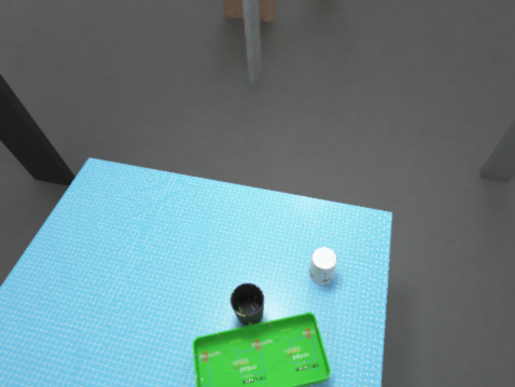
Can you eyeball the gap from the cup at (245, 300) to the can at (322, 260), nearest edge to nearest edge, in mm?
162

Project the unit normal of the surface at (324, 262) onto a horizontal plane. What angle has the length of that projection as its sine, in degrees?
1

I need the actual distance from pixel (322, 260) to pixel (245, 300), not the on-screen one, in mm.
254

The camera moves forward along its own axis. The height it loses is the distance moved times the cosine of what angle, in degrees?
36

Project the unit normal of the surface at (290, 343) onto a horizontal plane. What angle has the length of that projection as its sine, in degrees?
0

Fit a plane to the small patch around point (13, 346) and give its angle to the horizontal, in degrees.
0

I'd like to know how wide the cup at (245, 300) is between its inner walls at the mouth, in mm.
86

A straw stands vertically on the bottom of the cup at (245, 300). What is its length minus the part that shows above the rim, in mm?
108

